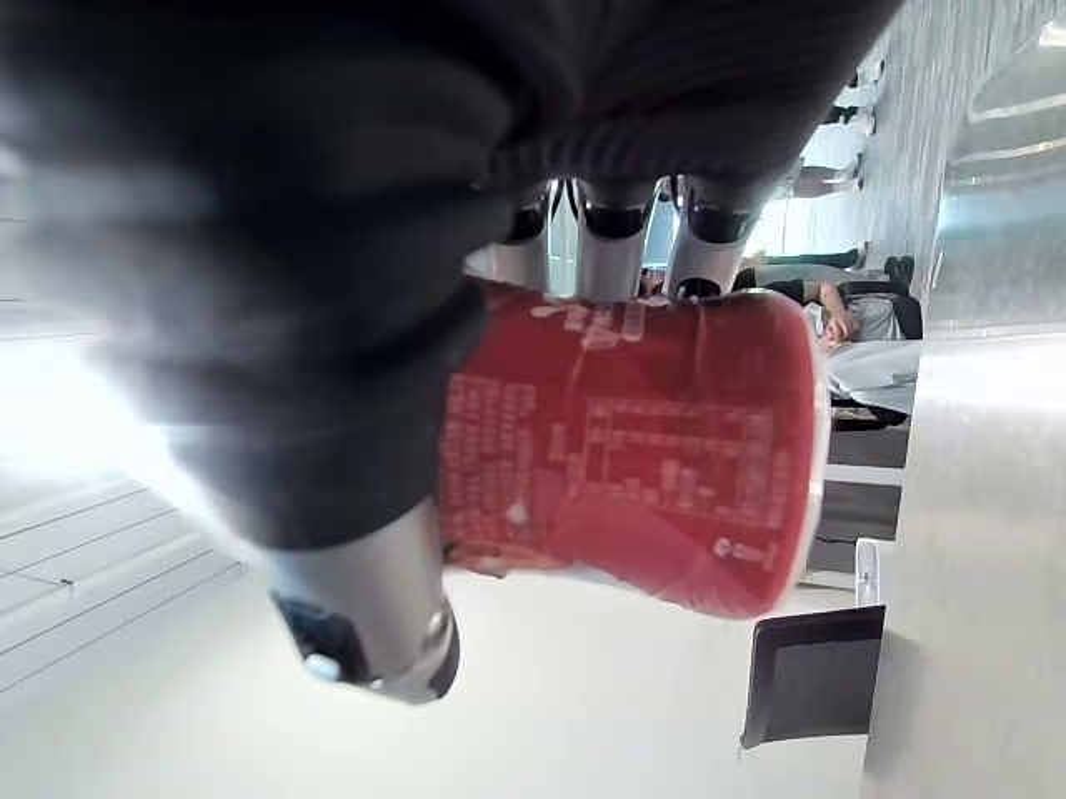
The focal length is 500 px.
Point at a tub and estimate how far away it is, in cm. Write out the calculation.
Position in the image: (650, 451)
Opposite edges: (620, 580), (649, 302)
Apparent size = √((649 − 620)² + (580 − 302)²) = 280 px
Real size ≈ 5.2 cm
Distance = focal length × real size / apparent size = 500 × 5.2 / 280 = 9.3 cm
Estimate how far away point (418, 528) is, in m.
0.075
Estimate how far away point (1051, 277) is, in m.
0.237
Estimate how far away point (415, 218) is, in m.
0.051
